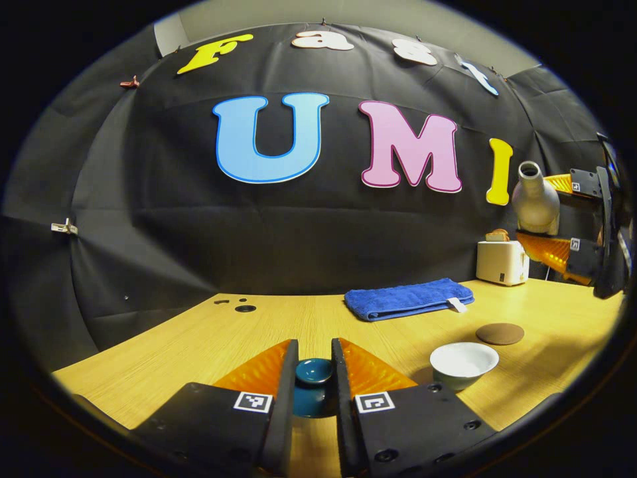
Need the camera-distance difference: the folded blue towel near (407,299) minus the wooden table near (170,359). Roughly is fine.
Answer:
~11 inches
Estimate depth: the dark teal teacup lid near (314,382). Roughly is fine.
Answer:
~4 inches
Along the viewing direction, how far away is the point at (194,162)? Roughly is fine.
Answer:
~20 inches
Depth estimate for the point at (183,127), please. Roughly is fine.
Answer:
~18 inches
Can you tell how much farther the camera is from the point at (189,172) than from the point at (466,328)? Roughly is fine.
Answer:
~8 inches
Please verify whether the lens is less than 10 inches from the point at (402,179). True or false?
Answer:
False
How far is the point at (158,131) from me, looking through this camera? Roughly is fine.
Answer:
~18 inches
